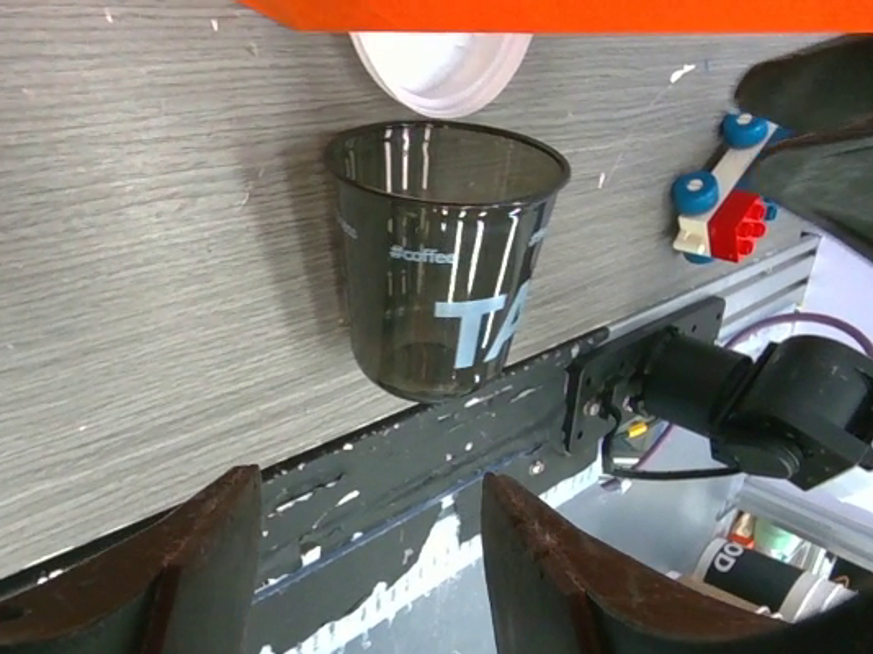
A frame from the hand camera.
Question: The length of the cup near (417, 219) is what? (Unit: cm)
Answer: 11 cm

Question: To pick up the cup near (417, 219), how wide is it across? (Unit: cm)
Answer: 7 cm

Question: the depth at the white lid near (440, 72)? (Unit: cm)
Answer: 29 cm

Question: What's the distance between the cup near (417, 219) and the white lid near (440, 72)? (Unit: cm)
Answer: 10 cm

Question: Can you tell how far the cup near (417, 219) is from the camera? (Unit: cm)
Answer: 22 cm

